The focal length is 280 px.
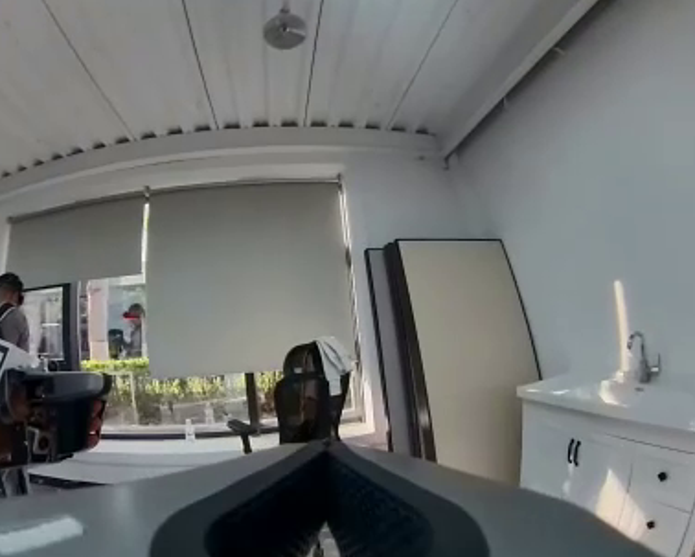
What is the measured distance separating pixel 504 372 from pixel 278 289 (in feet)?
6.007

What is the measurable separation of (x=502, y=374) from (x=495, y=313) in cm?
42.5

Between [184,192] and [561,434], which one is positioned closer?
[561,434]

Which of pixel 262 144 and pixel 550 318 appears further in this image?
pixel 262 144

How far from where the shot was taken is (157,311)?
2.032m

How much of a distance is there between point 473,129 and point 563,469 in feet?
8.660

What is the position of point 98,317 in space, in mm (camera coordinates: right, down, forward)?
(-2266, 307, 1978)

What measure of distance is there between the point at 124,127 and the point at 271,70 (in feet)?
4.338

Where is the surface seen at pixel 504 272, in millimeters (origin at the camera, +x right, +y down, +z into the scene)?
(1205, -58, 1996)

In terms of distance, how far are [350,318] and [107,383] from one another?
7.128ft

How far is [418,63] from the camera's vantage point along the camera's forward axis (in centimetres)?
173.1

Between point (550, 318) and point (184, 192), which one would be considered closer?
point (550, 318)

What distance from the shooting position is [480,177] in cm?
231.9

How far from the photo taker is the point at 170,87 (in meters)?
1.574

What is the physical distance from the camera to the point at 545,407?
1.173 m

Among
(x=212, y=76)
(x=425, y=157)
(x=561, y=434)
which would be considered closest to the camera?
(x=561, y=434)

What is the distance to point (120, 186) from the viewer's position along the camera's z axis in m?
2.078

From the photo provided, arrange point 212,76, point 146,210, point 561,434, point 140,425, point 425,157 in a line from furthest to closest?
point 425,157
point 146,210
point 140,425
point 212,76
point 561,434

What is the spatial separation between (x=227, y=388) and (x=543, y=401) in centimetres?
224.1

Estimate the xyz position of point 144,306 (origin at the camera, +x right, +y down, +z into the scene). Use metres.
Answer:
(-1.761, 0.211, 2.065)

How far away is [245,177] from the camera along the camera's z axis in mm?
2370

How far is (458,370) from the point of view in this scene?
1636 millimetres

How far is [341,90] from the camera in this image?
1961 millimetres
